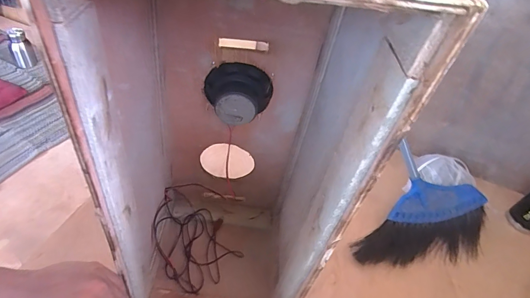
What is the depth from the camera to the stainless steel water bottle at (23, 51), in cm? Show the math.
Edge pixels: (11, 28), (30, 68)
Physical span parallel to the image plane ~ 15.9 cm
Apparent span = sqrt((30 - 11)**2 + (68 - 28)**2) = 44 px
Focal length ~ 320 px
Distance from the camera = focal length * physical span / apparent span = 320 * 15.9 / 44 = 115.6 cm
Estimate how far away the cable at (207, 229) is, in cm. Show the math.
Edge pixels: (165, 187), (197, 294)
Physical span parallel to the image plane ~ 23.2 cm
Apparent span = sqrt((197 - 165)**2 + (294 - 187)**2) = 112 px
Distance from the camera = focal length * physical span / apparent span = 320 * 23.2 / 112 = 66.3 cm
